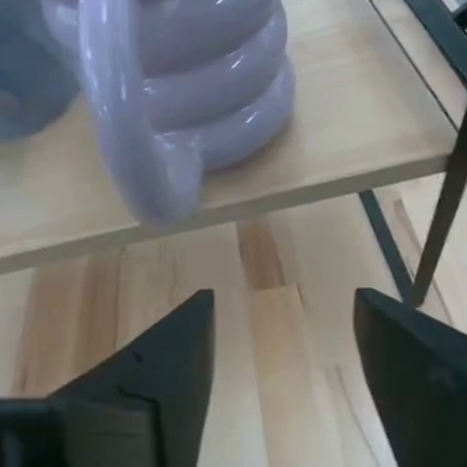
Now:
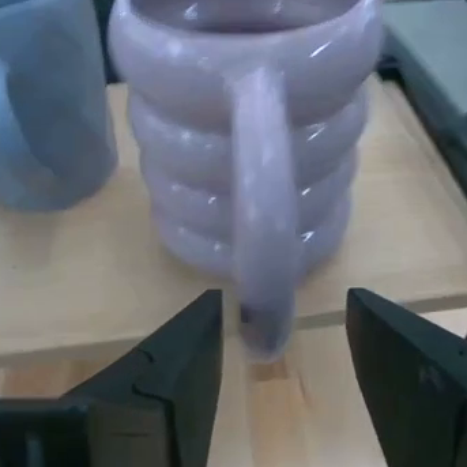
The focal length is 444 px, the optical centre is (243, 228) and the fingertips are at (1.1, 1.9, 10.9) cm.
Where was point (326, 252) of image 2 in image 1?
[274, 133]
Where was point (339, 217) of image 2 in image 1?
[281, 92]
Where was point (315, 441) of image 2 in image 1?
[313, 344]
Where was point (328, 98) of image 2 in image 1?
out of view
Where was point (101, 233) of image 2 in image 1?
[67, 150]
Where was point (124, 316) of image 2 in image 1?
[88, 217]
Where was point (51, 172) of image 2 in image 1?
[11, 96]
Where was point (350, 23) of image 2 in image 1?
out of view
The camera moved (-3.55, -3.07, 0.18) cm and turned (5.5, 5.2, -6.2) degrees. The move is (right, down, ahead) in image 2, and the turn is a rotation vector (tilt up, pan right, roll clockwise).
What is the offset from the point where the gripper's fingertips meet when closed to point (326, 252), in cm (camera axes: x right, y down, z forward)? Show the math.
In image 1: (274, 133)
Lens distortion: small
Without the rotation = (274, 133) rotated by (-5.5, -5.2, 6.2) degrees = (241, 179)
Parallax in x = 241 - 326 = -85 px
Pixels from centre = 241 - 243 = -2 px
Depth = (focal length × move right - pixels from centre × move ahead) / parallax = (444 × (-3.55) - (-2) × 0.18) / (-85) = (-1576.2 - (-0.36)) / (-85) = -1575.84 / (-85) = 18.5 cm
Right of the camera = (x - centre x) × depth / focal length = (326 - 243) × 18.5 / 444 = 3.5 cm
Down from the camera = (y - centre y) × depth / focal length = (252 - 228) × 18.5 / 444 = 1.0 cm
Offset = (right, down, depth) - fingertips = (3.5, 1.0, 18.5) - (1.1, 1.9, 10.9) = (2.4, -0.9, 7.6) cm
Between the fingers? no
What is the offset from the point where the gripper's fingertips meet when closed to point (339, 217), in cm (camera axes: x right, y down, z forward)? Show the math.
In image 1: (281, 92)
Lens distortion: small
Without the rotation = (281, 92) rotated by (-5.5, -5.2, 6.2) degrees = (252, 140)
Parallax in x = 252 - 339 = -87 px
Pixels from centre = 252 - 243 = 9 px
Depth = (focal length × move right - pixels from centre × move ahead) / parallax = (444 × (-3.55) - 9 × 0.18) / (-87) = (-1576.2 - 1.62) / (-87) = -1577.82 / (-87) = 18.1 cm
Right of the camera = (x - centre x) × depth / focal length = (339 - 243) × 18.1 / 444 = 3.9 cm
Down from the camera = (y - centre y) × depth / focal length = (217 - 228) × 18.1 / 444 = -0.4 cm
Offset = (right, down, depth) - fingertips = (3.9, -0.4, 18.1) - (1.1, 1.9, 10.9) = (2.8, -2.3, 7.2) cm
Between the fingers? no
